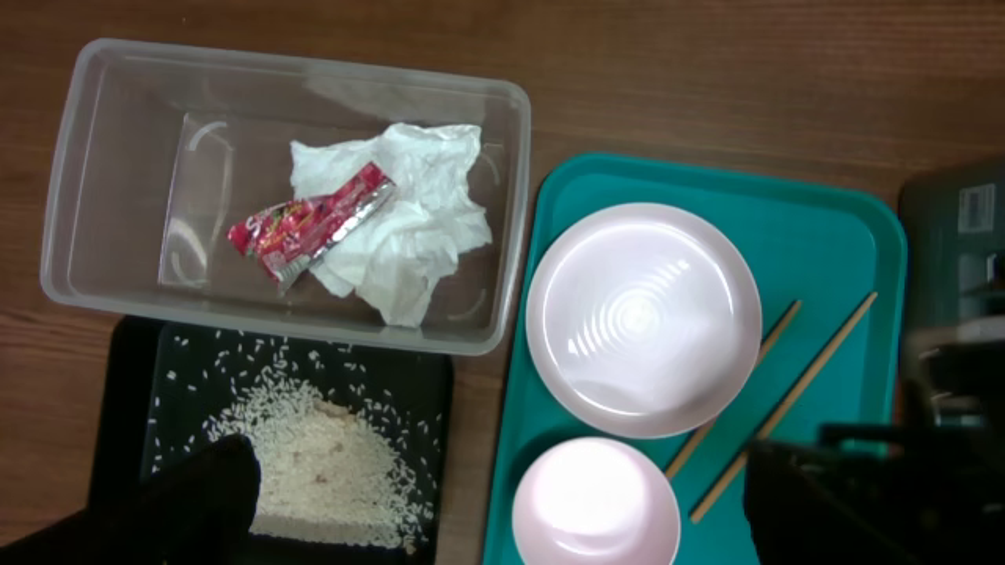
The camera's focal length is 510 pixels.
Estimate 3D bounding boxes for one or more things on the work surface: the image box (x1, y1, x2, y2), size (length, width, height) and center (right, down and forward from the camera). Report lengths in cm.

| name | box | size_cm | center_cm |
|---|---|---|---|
| clear plastic container | [41, 39, 531, 355] | [32.0, 19.0, 9.8] | [-14.5, -5.7, 39.1] |

